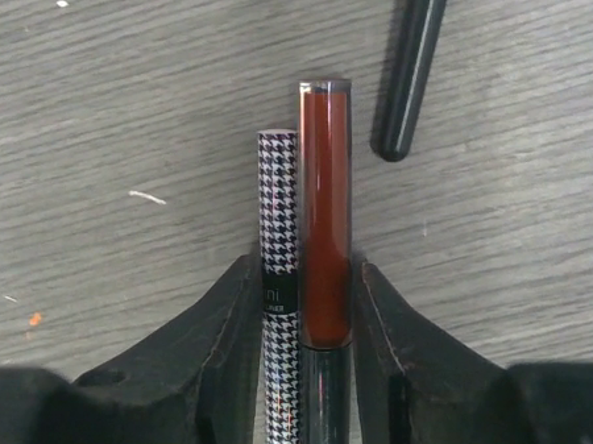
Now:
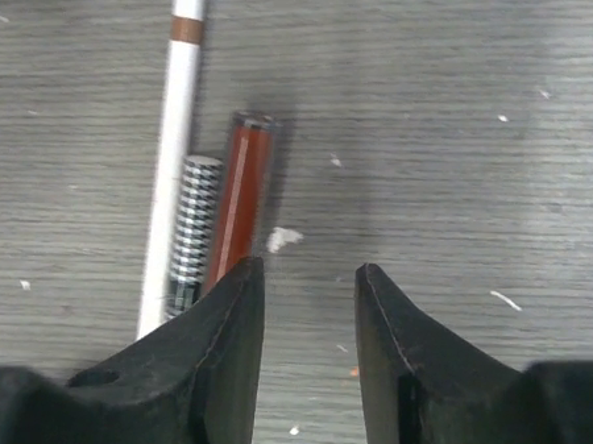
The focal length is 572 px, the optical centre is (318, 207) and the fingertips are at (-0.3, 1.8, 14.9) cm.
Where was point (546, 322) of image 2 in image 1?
[198, 207]
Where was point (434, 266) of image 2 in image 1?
[62, 182]
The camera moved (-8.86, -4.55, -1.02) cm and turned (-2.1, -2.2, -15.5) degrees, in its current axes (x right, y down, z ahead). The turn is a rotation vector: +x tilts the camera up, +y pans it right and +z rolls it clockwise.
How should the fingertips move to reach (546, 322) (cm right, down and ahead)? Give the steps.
Match in image 1: (198, 207)
Lens distortion: small
Corrected for the turn = (198, 207) rotated by (2.1, 2.2, 15.5) degrees = (227, 157)
Disparity in x = 227 - 546 = -319 px
Pixels from centre = 227 - 318 = -91 px
Depth = (focal length · move right - pixels from centre · move ahead) / disparity = (572 · (-8.86) - (-91) · (-1.02)) / (-319) = (-5067.92 - 92.82) / (-319) = -5160.74 / (-319) = 16.2 cm
Right of the camera = (x - centre x) · depth / focal length = (546 - 318) · 16.2 / 572 = 6.5 cm
Down from the camera = (y - centre y) · depth / focal length = (322 - 207) · 16.2 / 572 = 3.3 cm
Offset = (right, down, depth) - fingertips = (6.5, 3.3, 16.2) - (-0.3, 1.8, 14.9) = (6.8, 1.5, 1.3) cm
Is that point where the fingertips would close? no
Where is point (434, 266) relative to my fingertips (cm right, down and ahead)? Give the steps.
Match in image 1: (62, 182)
Lens distortion: small
Corrected for the turn = (62, 182) rotated by (2.1, 2.2, 15.5) degrees = (105, 98)
Disparity in x = 105 - 434 = -329 px
Pixels from centre = 105 - 318 = -213 px
Depth = (focal length · move right - pixels from centre · move ahead) / disparity = (572 · (-8.86) - (-213) · (-1.02)) / (-329) = (-5067.92 - 217.26) / (-329) = -5285.18 / (-329) = 16.1 cm
Right of the camera = (x - centre x) · depth / focal length = (434 - 318) · 16.1 / 572 = 3.3 cm
Down from the camera = (y - centre y) · depth / focal length = (266 - 207) · 16.1 / 572 = 1.7 cm
Offset = (right, down, depth) - fingertips = (3.3, 1.7, 16.1) - (-0.3, 1.8, 14.9) = (3.6, -0.1, 1.2) cm
Is that point where the fingertips would close? maybe
